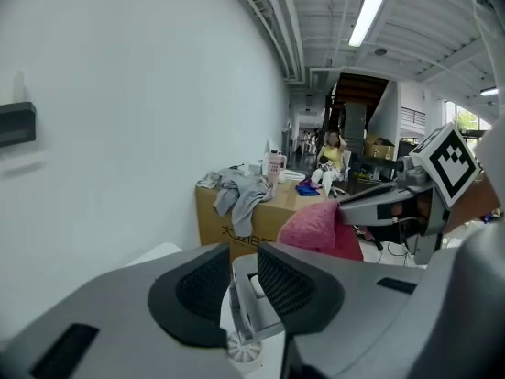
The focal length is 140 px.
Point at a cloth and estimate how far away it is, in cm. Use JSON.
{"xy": [242, 192], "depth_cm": 68.4}
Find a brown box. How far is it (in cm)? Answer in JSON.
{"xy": [270, 215], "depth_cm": 64.1}
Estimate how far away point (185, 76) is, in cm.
58.6
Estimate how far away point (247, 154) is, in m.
1.417
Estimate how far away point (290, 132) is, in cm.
319.7
